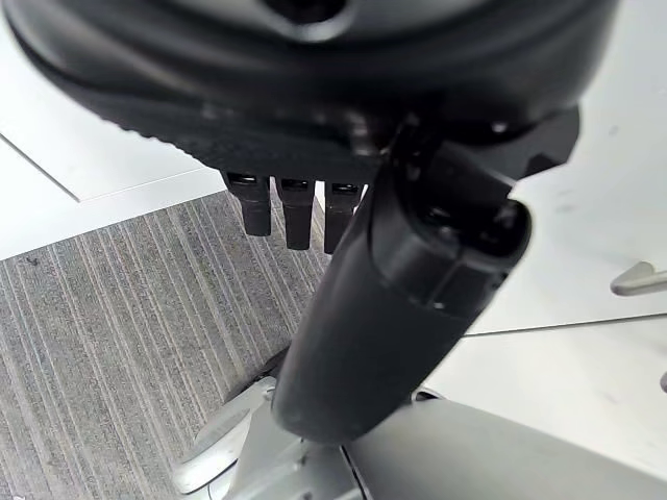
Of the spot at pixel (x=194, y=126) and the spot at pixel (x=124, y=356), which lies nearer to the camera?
the spot at pixel (x=194, y=126)
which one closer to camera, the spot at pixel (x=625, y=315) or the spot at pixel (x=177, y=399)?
the spot at pixel (x=625, y=315)
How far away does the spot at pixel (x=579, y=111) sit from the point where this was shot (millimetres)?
about 54 mm
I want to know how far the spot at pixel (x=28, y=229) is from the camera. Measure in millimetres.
about 499 mm
